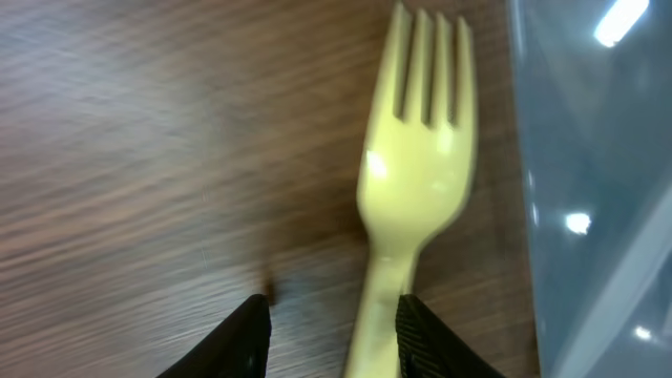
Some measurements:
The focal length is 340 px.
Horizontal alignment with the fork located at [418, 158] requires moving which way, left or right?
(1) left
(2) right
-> 2
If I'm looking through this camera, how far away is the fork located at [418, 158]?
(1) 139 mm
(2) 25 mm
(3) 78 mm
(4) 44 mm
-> 3
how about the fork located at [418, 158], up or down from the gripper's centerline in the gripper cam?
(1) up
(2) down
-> 1
